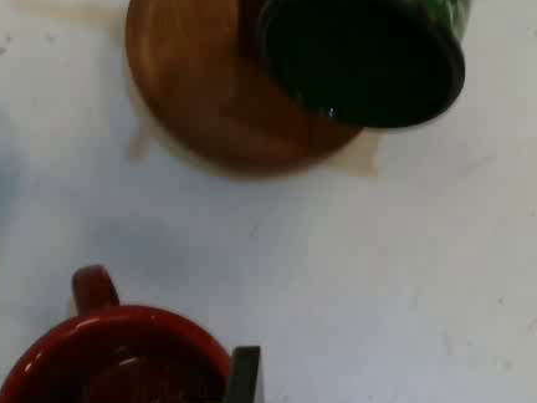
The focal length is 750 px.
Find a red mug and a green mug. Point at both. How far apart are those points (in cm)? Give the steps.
Red mug: at (118, 367), depth: about 35.3 cm
Green mug: at (364, 18), depth: about 33.2 cm
Offset across the image: about 19.4 cm
Depth offset = 35.3 - 33.2 = 2.1 cm
Total distance = sqrt(offset across the image^2 + depth offset^2) = sqrt(19.4^2 + 2.1^2) = 19.5 cm
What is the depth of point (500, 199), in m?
0.411
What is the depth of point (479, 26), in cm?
43.9
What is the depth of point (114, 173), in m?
0.404
